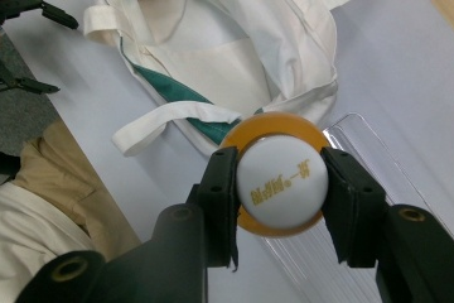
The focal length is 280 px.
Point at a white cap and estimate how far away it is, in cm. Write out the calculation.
Location: (281, 171)
Edge pixels: (281, 135), (281, 227)
Apparent size = 227 - 135 = 92 px
Physical size ≈ 3.0 cm
Distance = focal length · physical size / apparent size = 280 · 3.0 / 92 = 9.1 cm
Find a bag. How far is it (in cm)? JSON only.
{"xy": [230, 59], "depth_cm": 36.3}
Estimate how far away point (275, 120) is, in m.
0.12
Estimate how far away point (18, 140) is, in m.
1.07
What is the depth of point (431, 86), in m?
0.35
